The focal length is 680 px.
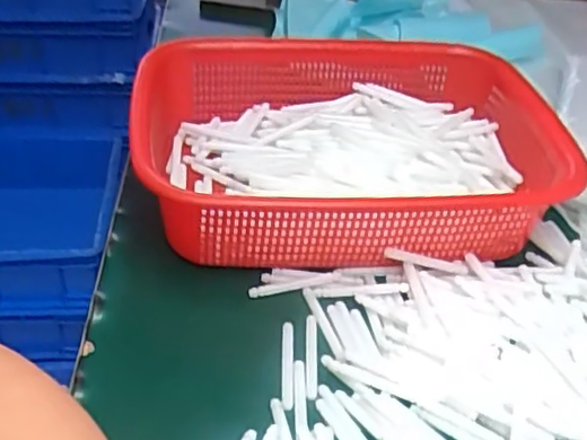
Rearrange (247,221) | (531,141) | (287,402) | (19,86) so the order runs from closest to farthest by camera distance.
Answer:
(287,402)
(247,221)
(531,141)
(19,86)

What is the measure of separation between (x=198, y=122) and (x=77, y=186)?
676mm

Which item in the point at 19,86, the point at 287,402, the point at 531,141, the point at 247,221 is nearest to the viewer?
the point at 287,402

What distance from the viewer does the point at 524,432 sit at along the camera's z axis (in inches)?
14.04

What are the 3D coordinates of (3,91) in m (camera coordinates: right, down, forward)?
(-0.459, -0.203, 1.055)

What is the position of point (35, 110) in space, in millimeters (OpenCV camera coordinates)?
(-419, -179, 1084)

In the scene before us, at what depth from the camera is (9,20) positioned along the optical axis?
99.0 centimetres

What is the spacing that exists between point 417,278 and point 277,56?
0.219 metres

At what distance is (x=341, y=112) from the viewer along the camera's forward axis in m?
0.536

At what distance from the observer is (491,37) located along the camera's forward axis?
0.672 meters

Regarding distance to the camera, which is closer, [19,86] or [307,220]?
[307,220]

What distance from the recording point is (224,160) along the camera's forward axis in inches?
19.60

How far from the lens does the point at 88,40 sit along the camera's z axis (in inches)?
40.49

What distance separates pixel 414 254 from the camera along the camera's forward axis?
44.1 centimetres

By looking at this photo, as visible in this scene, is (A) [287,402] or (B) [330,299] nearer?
(A) [287,402]

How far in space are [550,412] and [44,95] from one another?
93.1 cm

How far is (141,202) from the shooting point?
1.600 ft

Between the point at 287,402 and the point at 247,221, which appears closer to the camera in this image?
the point at 287,402

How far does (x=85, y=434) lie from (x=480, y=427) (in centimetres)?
20.1

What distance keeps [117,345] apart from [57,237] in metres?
0.794

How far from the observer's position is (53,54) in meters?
1.030

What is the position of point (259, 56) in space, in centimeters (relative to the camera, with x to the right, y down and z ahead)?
(-2.8, -13.0, 54.3)

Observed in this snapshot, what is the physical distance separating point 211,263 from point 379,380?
132 mm
